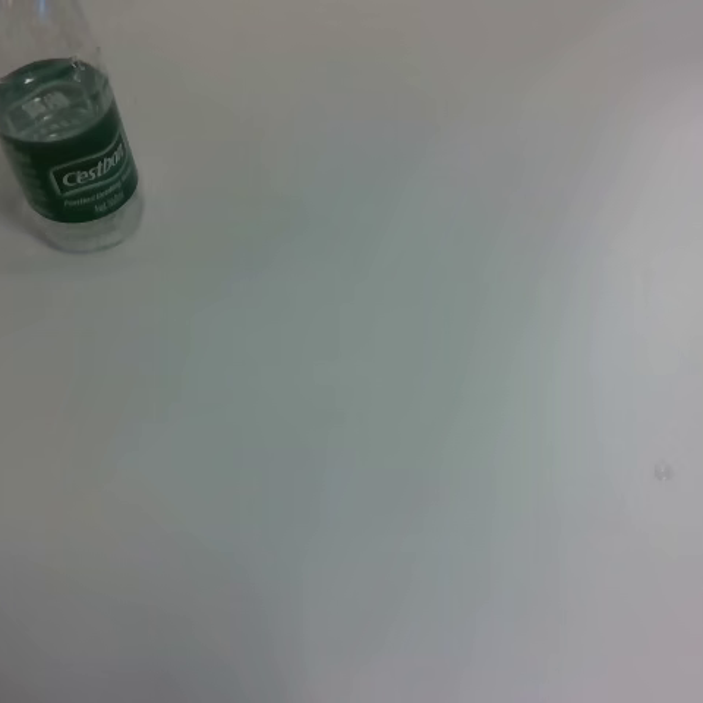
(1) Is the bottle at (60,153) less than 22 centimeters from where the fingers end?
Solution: no
